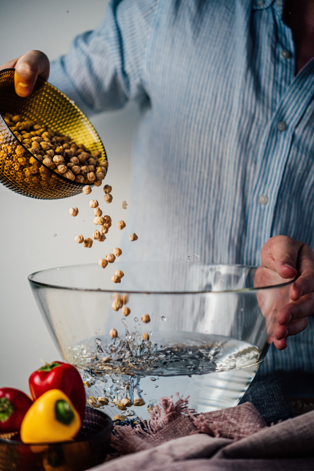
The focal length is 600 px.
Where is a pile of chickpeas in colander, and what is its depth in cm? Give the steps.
Pixel: (55, 152)
Edges: (4, 118), (104, 177)
Apparent size = √((104 − 4)² + (177 − 118)²) = 116 px
Physical size ≈ 13.7 cm
Distance from the camera = focal length × physical size ÷ apparent size = 600 × 13.7 ÷ 116 = 70.9 cm
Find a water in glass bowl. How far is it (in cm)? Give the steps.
Pixel: (165, 370)
Edges: (68, 360), (257, 368)
Apparent size = √((257 − 68)² + (368 − 360)²) = 189 px
Physical size ≈ 18.9 cm
Distance from the camera = focal length × physical size ÷ apparent size = 600 × 18.9 ÷ 189 = 60.0 cm
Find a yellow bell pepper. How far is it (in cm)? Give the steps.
Pixel: (50, 419)
Edges: (20, 436), (73, 406)
Apparent size = √((73 − 20)² + (436 − 406)²) = 61 px
Physical size ≈ 5.0 cm
Distance from the camera = focal length × physical size ÷ apparent size = 600 × 5.0 ÷ 61 = 49.2 cm
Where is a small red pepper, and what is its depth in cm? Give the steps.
Pixel: (60, 382)
Edges: (34, 371), (85, 396)
Apparent size = √((85 − 34)² + (396 − 371)²) = 57 px
Physical size ≈ 5.3 cm
Distance from the camera = focal length × physical size ÷ apparent size = 600 × 5.3 ÷ 57 = 55.8 cm
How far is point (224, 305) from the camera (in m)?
0.58
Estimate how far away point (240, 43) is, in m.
0.95
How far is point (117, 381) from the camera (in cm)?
57.7
